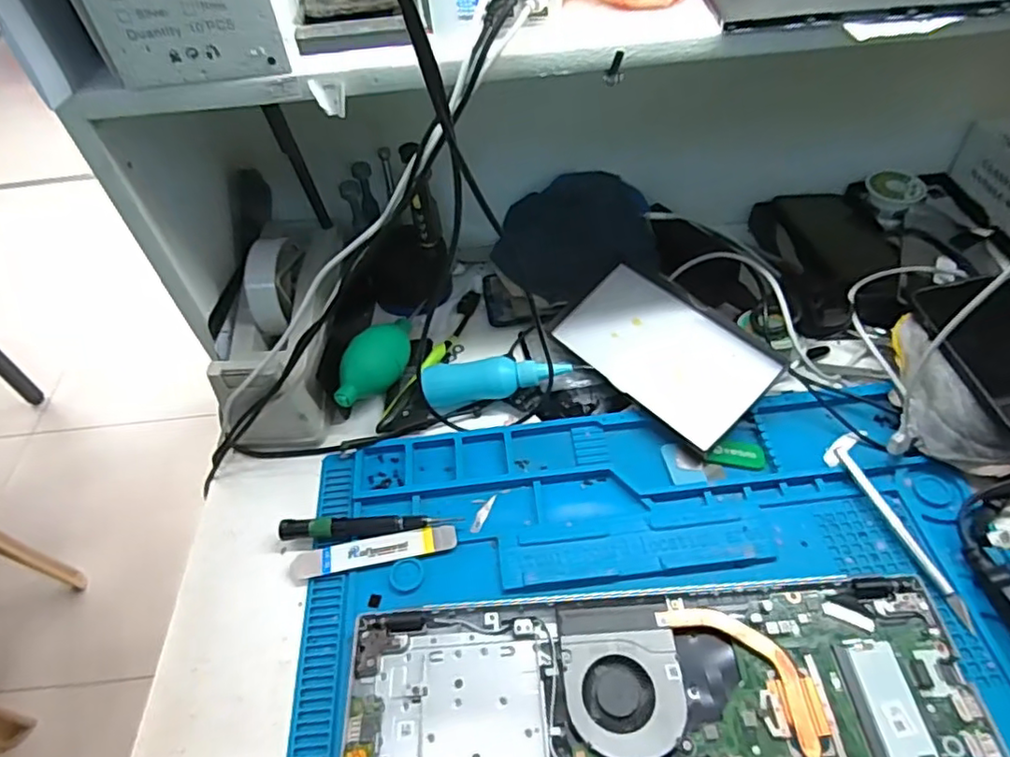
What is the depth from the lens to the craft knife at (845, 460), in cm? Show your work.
Edges: (825, 450), (974, 627)
True size across the line of sight ≈ 16.1 cm
Apparent size = √((974 - 825)² + (627 - 450)²) = 231 px
Focal length ≈ 610 px
Depth = focal length × true size / apparent size = 610 × 16.1 / 231 = 42.5 cm
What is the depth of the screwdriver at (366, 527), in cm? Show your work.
Edges: (279, 522), (456, 519)
True size across the line of sight ≈ 12.9 cm
Apparent size = √((456 - 279)² + (522 - 519)²) = 177 px
Depth = focal length × true size / apparent size = 610 × 12.9 / 177 = 44.5 cm
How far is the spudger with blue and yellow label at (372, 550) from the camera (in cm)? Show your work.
Edges: (288, 570), (456, 534)
True size across the line of sight ≈ 12.3 cm
Apparent size = √((456 - 288)² + (570 - 534)²) = 172 px
Depth = focal length × true size / apparent size = 610 × 12.3 / 172 = 43.6 cm
